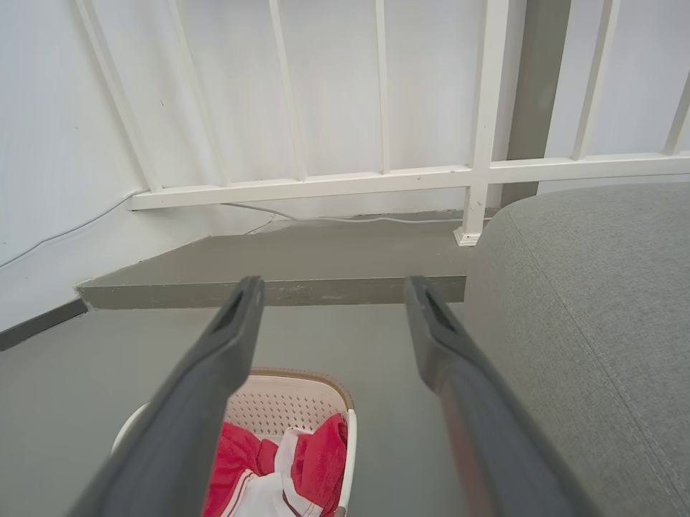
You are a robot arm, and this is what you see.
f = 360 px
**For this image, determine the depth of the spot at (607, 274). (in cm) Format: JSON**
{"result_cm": 31.5}

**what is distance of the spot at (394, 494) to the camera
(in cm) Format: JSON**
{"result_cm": 47.4}

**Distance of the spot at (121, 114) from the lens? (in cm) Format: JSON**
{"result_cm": 74.8}

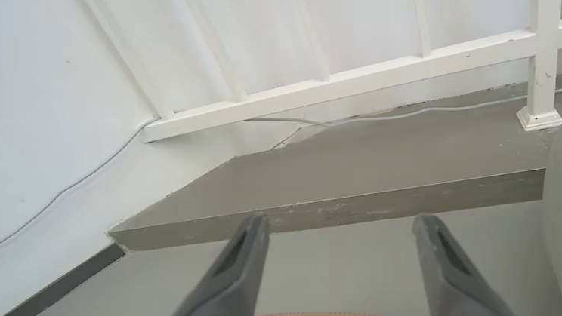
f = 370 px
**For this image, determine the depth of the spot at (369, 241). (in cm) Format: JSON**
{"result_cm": 68.8}

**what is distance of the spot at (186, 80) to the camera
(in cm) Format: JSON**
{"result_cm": 93.1}

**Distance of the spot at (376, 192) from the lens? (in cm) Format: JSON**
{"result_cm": 69.3}

